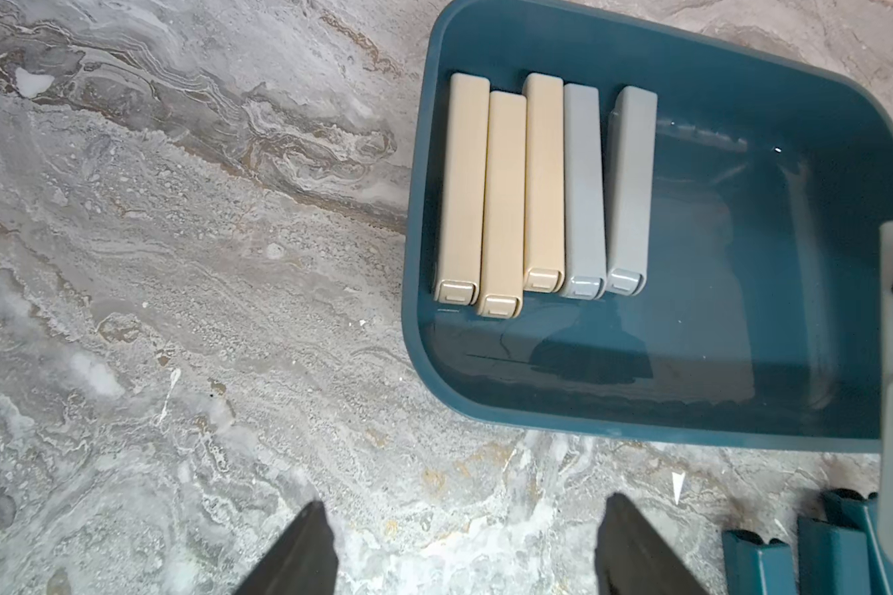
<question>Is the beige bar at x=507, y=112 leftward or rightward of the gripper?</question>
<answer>right</answer>
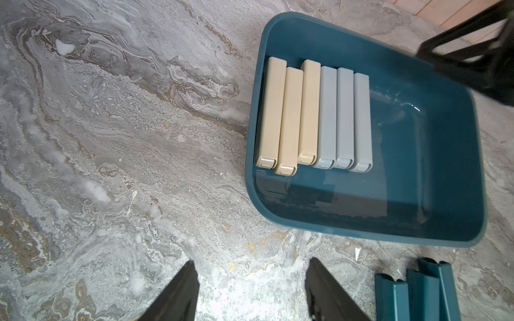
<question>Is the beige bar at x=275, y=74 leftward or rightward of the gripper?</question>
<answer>right</answer>
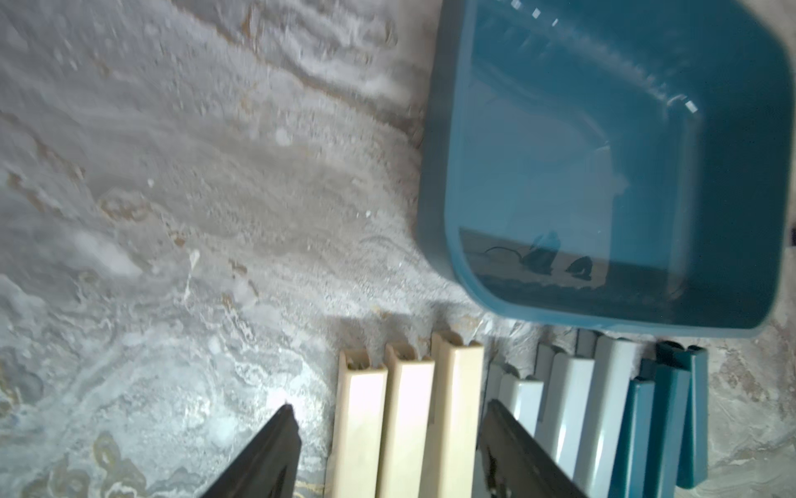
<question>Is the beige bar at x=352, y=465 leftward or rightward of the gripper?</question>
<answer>left</answer>
